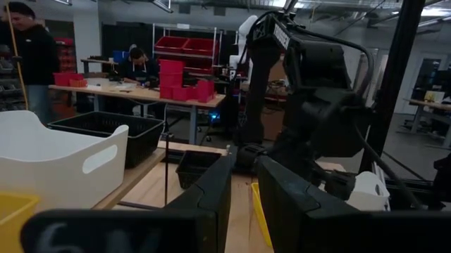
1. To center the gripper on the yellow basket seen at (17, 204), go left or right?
Left
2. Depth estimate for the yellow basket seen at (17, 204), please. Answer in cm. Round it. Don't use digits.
Nineteen centimetres
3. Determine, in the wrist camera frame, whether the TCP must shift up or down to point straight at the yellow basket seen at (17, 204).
Down
